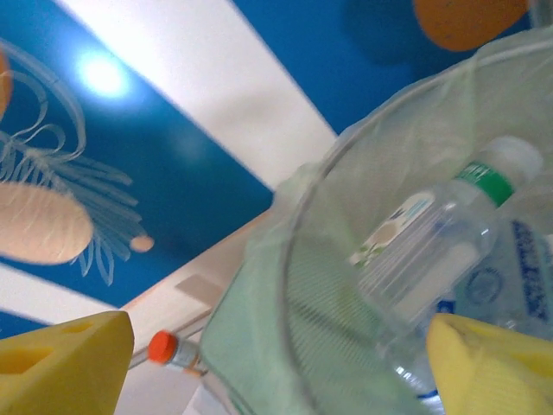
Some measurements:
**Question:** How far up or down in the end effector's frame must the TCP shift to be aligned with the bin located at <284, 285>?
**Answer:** Go 7.4 cm down.

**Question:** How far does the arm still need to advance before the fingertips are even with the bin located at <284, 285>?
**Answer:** Still 10.8 cm.

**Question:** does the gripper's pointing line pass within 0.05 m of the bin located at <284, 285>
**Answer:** No

